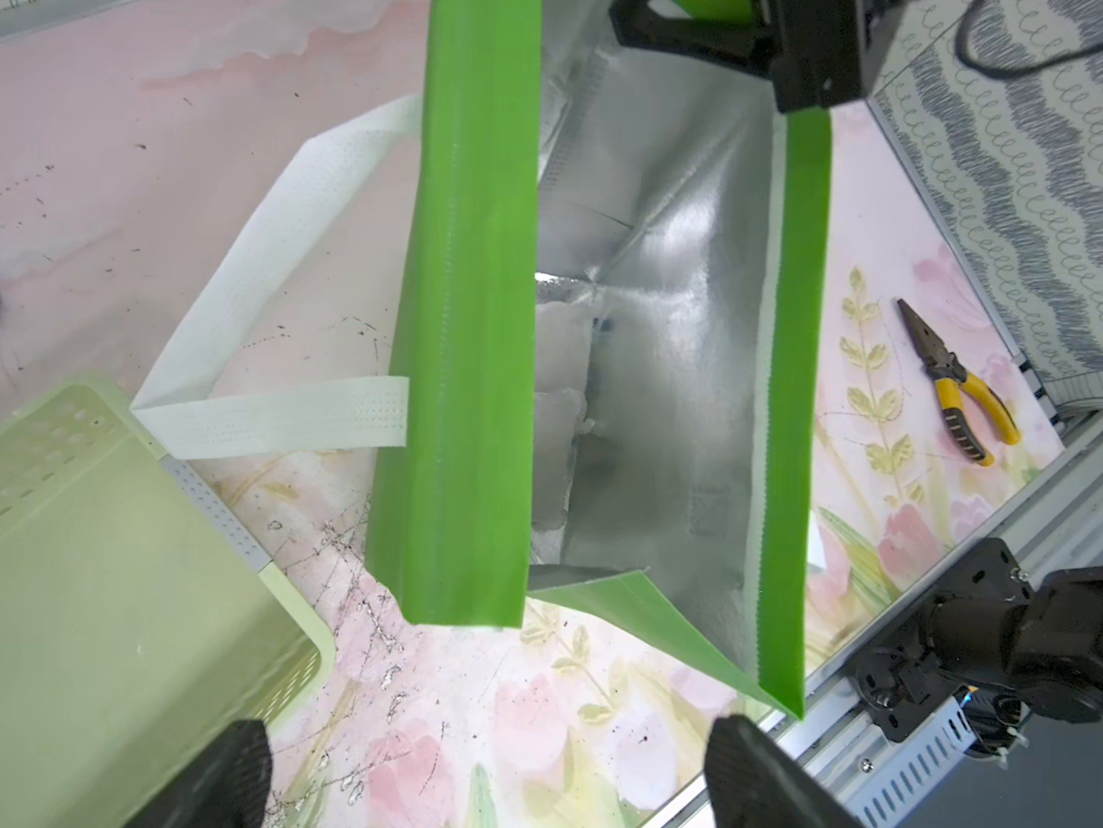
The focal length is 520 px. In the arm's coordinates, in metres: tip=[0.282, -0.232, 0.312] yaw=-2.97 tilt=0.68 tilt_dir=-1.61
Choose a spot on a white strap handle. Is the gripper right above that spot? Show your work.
White strap handle: pixel (350, 413)
Going straight down, the gripper lands at: (420, 609)
Gap right in the image ≈ -0.035 m
Gap up in the image ≈ 0.080 m
Image right, in the arm's axes = (cos(yaw), sin(yaw)) = (cos(-2.97), sin(-2.97)) = (-0.985, -0.171)
Image up, in the arm's axes = (-sin(yaw), cos(yaw)) = (0.171, -0.985)
Move = gap right · image right + gap up · image up = -0.035 · (-0.985, -0.171) + 0.080 · (0.171, -0.985) = (0.048, -0.073) m
Target = tip + move = (0.282, -0.232) + (0.048, -0.073) = (0.330, -0.305) m
Distance to move = √(0.048² + (-0.073)²) = 0.087 m
Lined up (within 0.02 m)? 0.087 ≥ 0.02, so no
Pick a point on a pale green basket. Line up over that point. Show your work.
Pale green basket: pixel (8, 660)
Going straight down, the gripper lands at: (420, 609)
Gap right in the image ≈ -0.259 m
Gap up in the image ≈ -0.025 m
Image right, in the arm's axes = (cos(yaw), sin(yaw)) = (cos(-2.97), sin(-2.97)) = (-0.985, -0.171)
Image up, in the arm's axes = (-sin(yaw), cos(yaw)) = (0.171, -0.985)
Move = gap right · image right + gap up · image up = -0.259 · (-0.985, -0.171) + (-0.025) · (0.171, -0.985) = (0.251, 0.069) m
Target = tip + move = (0.282, -0.232) + (0.251, 0.069) = (0.533, -0.163) m
Distance to move = √(0.251² + 0.069²) = 0.260 m
Already lined up (within 0.02 m)? 0.260 ≥ 0.02, so no
